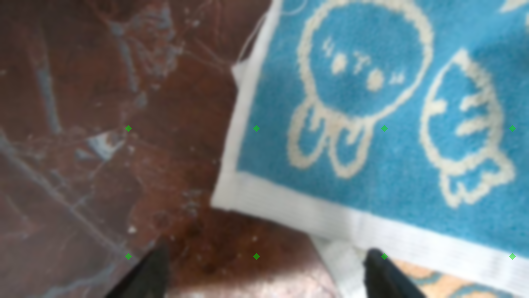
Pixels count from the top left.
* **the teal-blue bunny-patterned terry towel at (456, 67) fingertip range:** 10 centimetres
